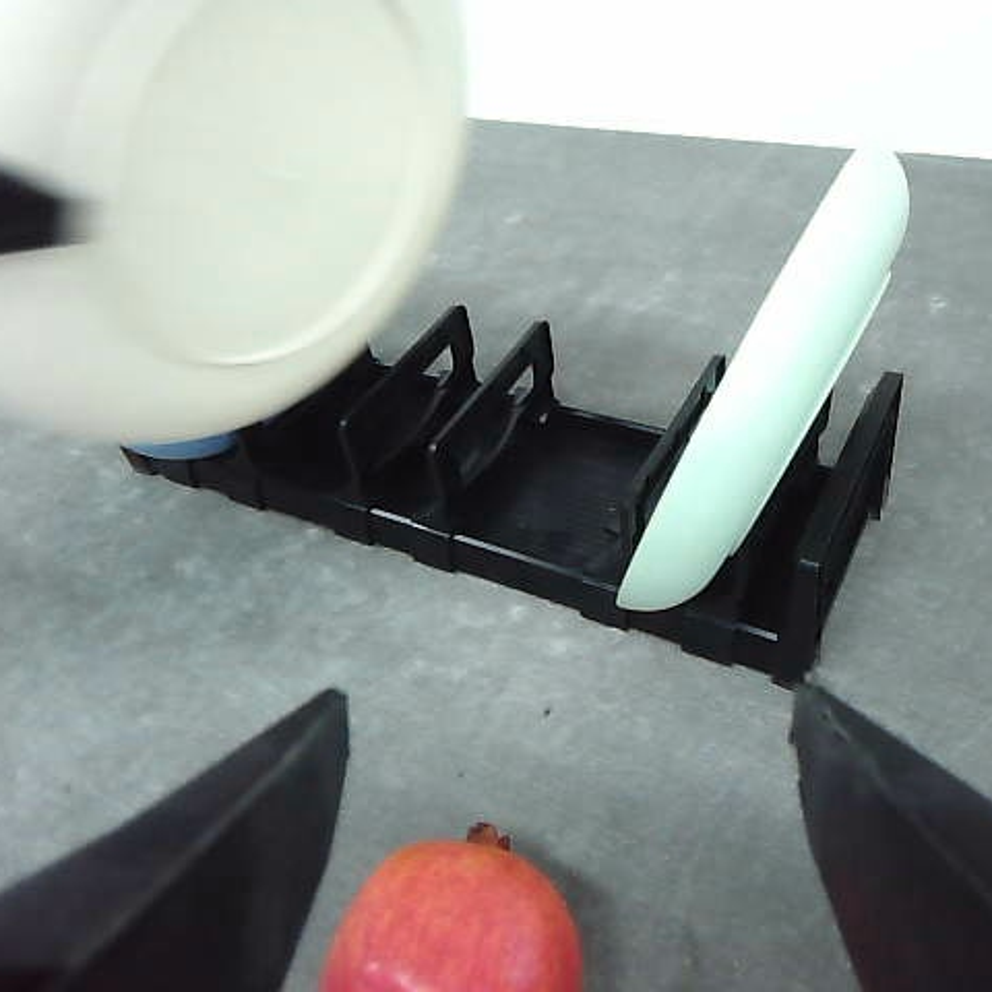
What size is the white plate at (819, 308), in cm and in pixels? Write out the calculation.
Actual size ≈ 17.0 cm
Opposite edges: (654, 608), (897, 161)
Apparent size = sqrt((897 - 654)^2 + (608 - 161)^2) = 509 px
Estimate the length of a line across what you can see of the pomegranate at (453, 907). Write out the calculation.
Actual size ≈ 6.3 cm
Opposite edges: (350, 907), (565, 907)
Apparent size = 565 - 350 = 215 px
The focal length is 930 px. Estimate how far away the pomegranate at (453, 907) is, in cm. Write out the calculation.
Depth = focal length * actual size / apparent size = 930 * 6.3 / 215 = 27.3 cm
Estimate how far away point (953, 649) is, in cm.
38.7
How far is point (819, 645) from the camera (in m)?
0.396
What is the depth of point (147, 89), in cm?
22.9
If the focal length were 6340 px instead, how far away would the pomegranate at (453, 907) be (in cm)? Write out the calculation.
Depth = focal length * actual size / apparent size = 6340 * 6.3 / 215 = 185.8 cm
